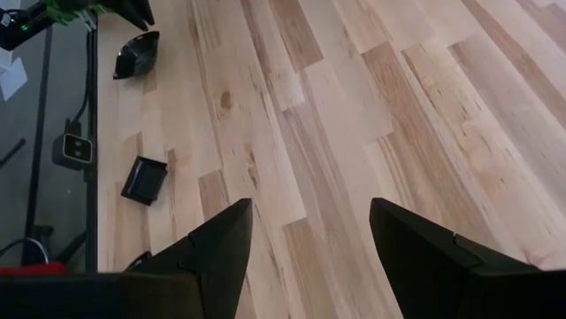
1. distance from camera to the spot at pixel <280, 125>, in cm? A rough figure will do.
38 cm.
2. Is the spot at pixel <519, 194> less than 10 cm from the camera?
Nope.
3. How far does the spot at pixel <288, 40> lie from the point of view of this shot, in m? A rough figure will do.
0.42 m.
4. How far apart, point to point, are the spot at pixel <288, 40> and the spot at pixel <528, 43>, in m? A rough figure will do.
0.29 m.
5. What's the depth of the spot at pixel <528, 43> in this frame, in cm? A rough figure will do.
31 cm.
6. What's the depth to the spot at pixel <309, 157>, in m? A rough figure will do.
0.35 m.
